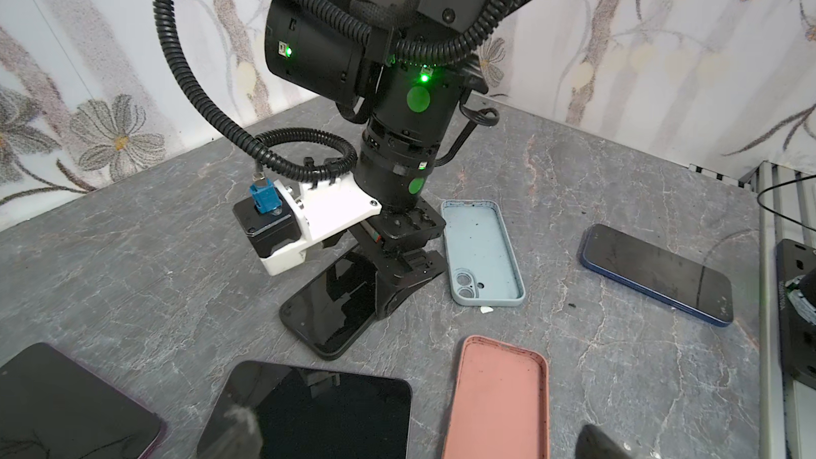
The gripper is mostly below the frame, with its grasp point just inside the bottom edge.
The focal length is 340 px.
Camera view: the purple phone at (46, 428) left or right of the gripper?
left
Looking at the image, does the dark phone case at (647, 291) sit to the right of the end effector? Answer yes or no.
Yes
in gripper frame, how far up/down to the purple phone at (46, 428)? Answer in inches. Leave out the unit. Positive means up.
-5.1
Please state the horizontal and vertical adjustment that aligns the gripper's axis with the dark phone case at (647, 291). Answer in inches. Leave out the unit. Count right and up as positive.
9.6, -4.5
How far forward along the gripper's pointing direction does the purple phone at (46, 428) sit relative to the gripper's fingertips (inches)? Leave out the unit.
4.0
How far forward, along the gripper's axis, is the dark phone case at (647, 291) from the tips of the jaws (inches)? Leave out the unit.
9.1
